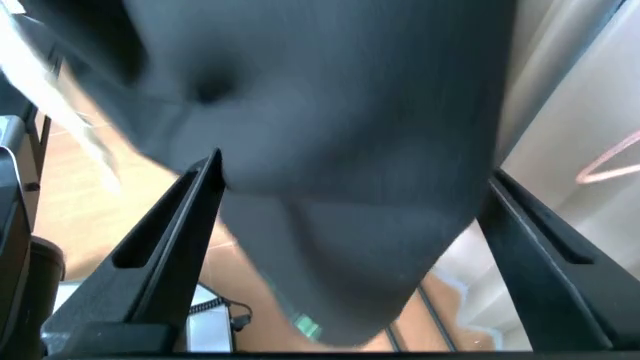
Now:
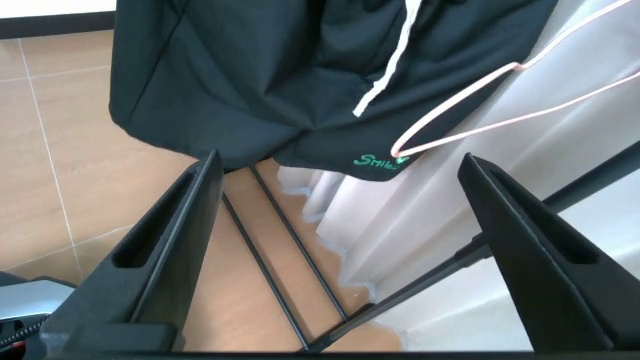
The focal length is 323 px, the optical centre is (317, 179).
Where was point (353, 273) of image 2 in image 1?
[474, 316]
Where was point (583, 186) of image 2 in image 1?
out of view
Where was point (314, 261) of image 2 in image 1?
[427, 295]
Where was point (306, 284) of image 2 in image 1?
[417, 319]
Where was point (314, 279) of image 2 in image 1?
[426, 315]
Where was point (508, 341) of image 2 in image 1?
out of view
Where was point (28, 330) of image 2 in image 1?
hidden
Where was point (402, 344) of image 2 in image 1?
out of view
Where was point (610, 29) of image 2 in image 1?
out of view
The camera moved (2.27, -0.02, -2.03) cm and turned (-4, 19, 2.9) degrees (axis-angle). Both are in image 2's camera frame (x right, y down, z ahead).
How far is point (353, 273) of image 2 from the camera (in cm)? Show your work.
Same point in image 1: (474, 316)
Lens distortion: small
Corrected for the turn = (474, 316) rotated by (4, -19, -2.9) degrees = (359, 274)
Shift in x = 359 - 353 = 6 px, too small to triangulate
Depth ≈ 113.7 cm
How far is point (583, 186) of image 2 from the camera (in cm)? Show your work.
Same point in image 1: out of view, so can't triangulate
Depth ≈ 29.7 cm
